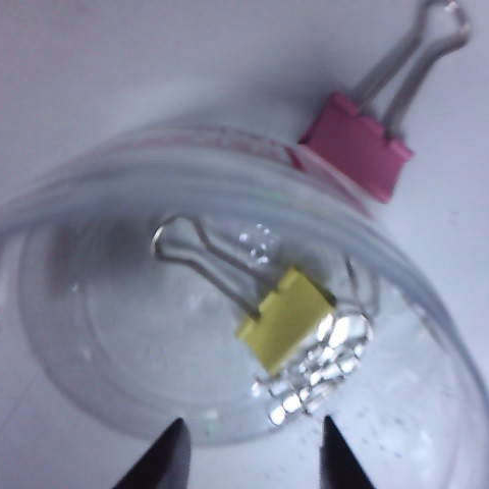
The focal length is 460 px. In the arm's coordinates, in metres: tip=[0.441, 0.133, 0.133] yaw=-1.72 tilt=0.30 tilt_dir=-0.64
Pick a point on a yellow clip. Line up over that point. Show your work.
Yellow clip: pixel (292, 310)
Going straight down, the gripper lands at: (254, 342)
Error right in the picture ≈ 0.011 m
Error up in the picture ≈ 0.010 m
Picture right, in the arm's axes = (cos(yaw), sin(yaw)) = (cos(-1.72), sin(-1.72)) = (-0.149, -0.989)
Picture up, in the arm's axes = (-sin(yaw), cos(yaw)) = (0.989, -0.149)
Move = error right × picture right + error up × picture up = 0.011 × (-0.149, -0.989) + 0.010 × (0.989, -0.149) = (0.008, -0.012) m
Goal = tip + move = (0.441, 0.133) + (0.008, -0.012) = (0.449, 0.121) m
Length of the move = √(0.008² + (-0.012)²) = 0.014 m
Lined up to begin with (within 0.02 m)? 0.014 < 0.02, so yes
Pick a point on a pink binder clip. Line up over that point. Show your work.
Pink binder clip: pixel (365, 148)
Going straight down, the gripper lands at: (254, 342)
Error right in the picture ≈ 0.028 m
Error up in the picture ≈ 0.053 m
Picture right, in the arm's axes = (cos(yaw), sin(yaw)) = (cos(-1.72), sin(-1.72)) = (-0.149, -0.989)
Picture up, in the arm's axes = (-sin(yaw), cos(yaw)) = (0.989, -0.149)
Move = error right × picture right + error up × picture up = 0.028 × (-0.149, -0.989) + 0.053 × (0.989, -0.149) = (0.048, -0.036) m
Goal = tip + move = (0.441, 0.133) + (0.048, -0.036) = (0.489, 0.097) m
Length of the move = √(0.048² + (-0.036)²) = 0.060 m
Lined up to begin with (within 0.02 m)? 0.060 ≥ 0.02, so no
